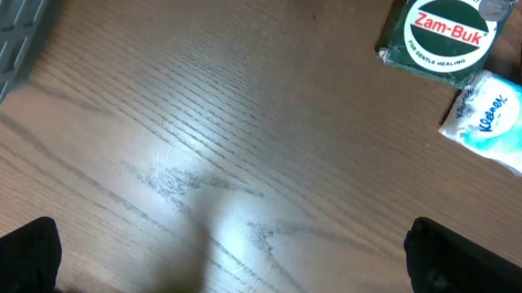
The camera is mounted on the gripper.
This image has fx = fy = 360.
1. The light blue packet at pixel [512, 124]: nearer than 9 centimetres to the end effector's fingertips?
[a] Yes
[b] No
b
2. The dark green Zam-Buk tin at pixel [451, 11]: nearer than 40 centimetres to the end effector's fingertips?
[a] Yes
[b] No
a
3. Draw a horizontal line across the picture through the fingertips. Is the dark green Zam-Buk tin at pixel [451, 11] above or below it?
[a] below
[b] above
b
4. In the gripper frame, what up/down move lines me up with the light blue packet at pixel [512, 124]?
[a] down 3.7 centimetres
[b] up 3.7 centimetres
a
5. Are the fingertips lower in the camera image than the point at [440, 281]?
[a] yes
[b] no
b
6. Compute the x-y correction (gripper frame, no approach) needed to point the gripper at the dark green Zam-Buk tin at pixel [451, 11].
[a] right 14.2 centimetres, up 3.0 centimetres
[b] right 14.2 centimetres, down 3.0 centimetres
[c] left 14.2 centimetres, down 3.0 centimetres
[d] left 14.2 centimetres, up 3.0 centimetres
a
